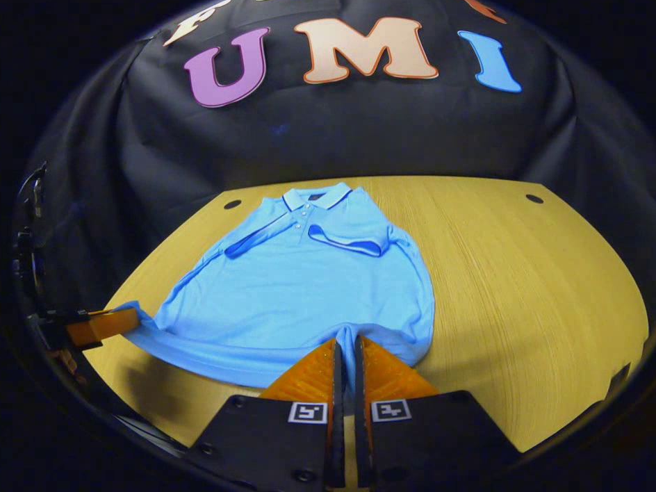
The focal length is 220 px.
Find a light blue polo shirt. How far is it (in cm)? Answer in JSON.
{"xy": [313, 275], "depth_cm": 29.4}
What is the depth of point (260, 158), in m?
0.586
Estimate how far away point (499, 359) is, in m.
0.155
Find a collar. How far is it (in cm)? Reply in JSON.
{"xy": [335, 192], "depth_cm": 49.5}
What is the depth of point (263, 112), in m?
0.480
